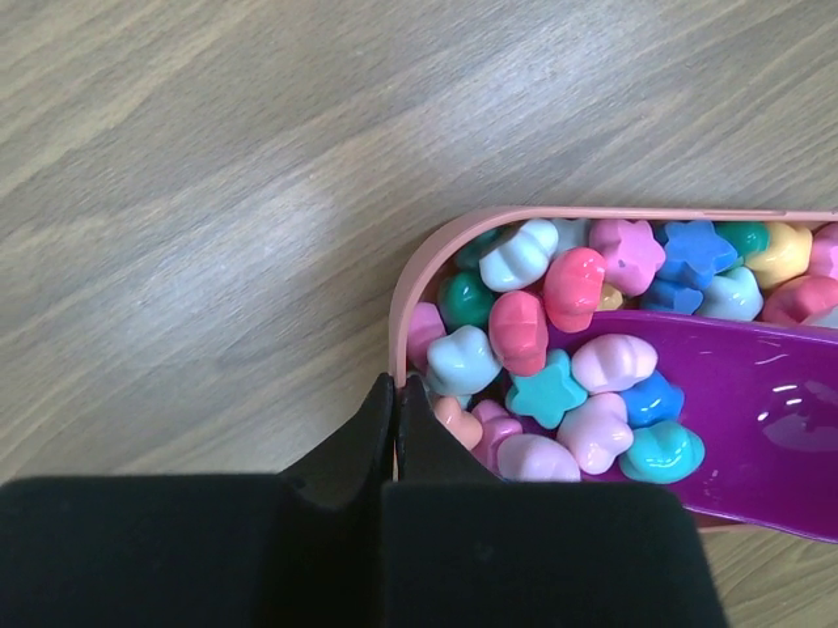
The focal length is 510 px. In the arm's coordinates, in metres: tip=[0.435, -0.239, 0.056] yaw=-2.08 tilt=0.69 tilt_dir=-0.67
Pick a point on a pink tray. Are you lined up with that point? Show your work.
Pink tray: at (452, 236)
Where the gripper would land if lowered vertically: (392, 354)
Gap right in the picture ≈ 0.016 m
Gap up in the picture ≈ 0.042 m
Picture right, in the arm's axes = (cos(yaw), sin(yaw)) = (cos(-2.08), sin(-2.08)) = (-0.487, -0.873)
Picture up, in the arm's axes = (-sin(yaw), cos(yaw)) = (0.873, -0.487)
Move = gap right · picture right + gap up · picture up = 0.016 · (-0.487, -0.873) + 0.042 · (0.873, -0.487) = (0.029, -0.034) m
Target = tip + move = (0.435, -0.239) + (0.029, -0.034) = (0.464, -0.273) m
Distance to move = √(0.029² + (-0.034)²) = 0.045 m
Lined up (within 0.02 m)? 0.045 ≥ 0.02, so no
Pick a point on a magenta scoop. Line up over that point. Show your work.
Magenta scoop: at (757, 382)
Where the gripper would land if lowered vertically: (392, 354)
Gap right in the picture ≈ 0.102 m
Gap up in the picture ≈ 0.001 m
Picture right, in the arm's axes = (cos(yaw), sin(yaw)) = (cos(-2.08), sin(-2.08)) = (-0.487, -0.873)
Picture up, in the arm's axes = (-sin(yaw), cos(yaw)) = (0.873, -0.487)
Move = gap right · picture right + gap up · picture up = 0.102 · (-0.487, -0.873) + 0.001 · (0.873, -0.487) = (-0.049, -0.090) m
Target = tip + move = (0.435, -0.239) + (-0.049, -0.090) = (0.386, -0.329) m
Distance to move = √((-0.049)² + (-0.090)²) = 0.102 m
Lined up before moving (within 0.02 m)? 0.102 ≥ 0.02, so no
